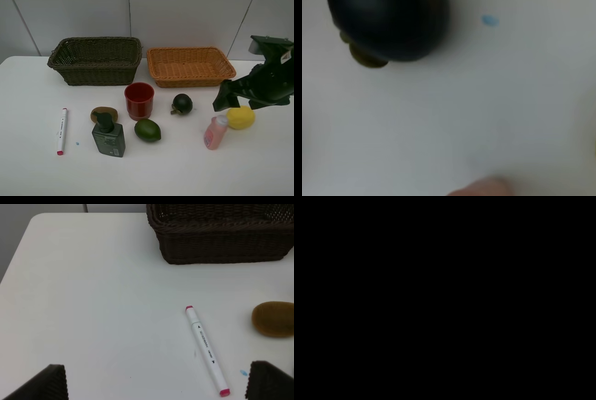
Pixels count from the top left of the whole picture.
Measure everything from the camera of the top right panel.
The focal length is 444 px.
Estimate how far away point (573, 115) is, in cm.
26.4
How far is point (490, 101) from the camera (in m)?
0.269
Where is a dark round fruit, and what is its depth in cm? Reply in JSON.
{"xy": [387, 22], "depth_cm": 21.0}
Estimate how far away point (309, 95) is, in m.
0.281
